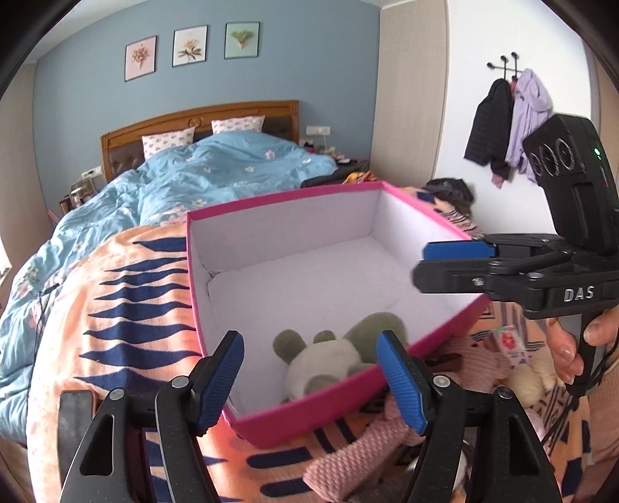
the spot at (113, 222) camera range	687 millimetres.
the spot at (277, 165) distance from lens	1312 millimetres.
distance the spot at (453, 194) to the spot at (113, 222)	1879 millimetres.
